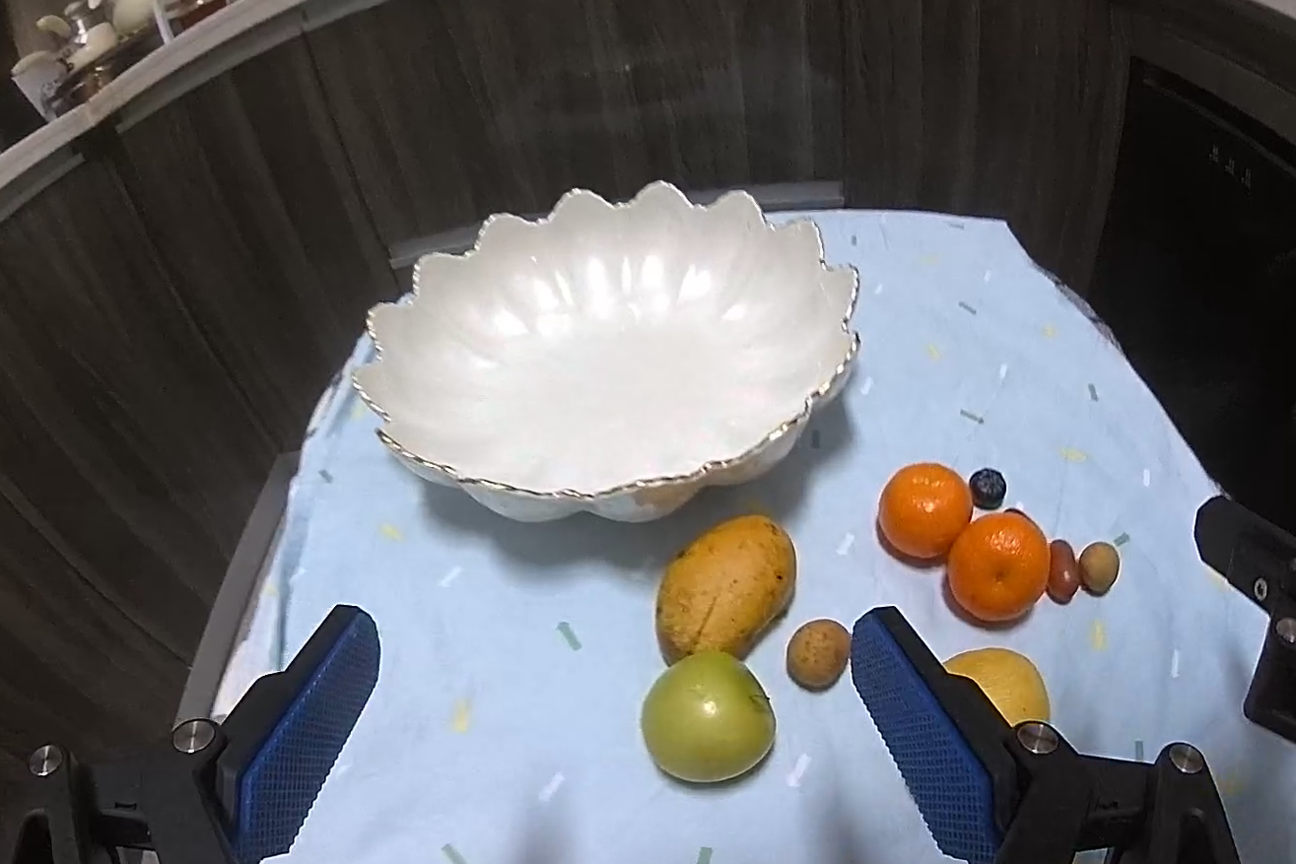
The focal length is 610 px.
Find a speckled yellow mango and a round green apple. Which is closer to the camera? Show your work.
Speckled yellow mango: pixel (720, 592), depth ≈ 23.4 cm
Round green apple: pixel (705, 712), depth ≈ 18.7 cm
Compare the depths: 18.7 < 23.4
Answer: round green apple
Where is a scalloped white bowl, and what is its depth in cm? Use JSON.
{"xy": [611, 362], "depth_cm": 38.6}
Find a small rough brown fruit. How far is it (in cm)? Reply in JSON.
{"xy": [819, 650], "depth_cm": 21.5}
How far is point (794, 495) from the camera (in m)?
0.296
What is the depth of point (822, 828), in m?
0.181
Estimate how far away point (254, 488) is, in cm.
94.5
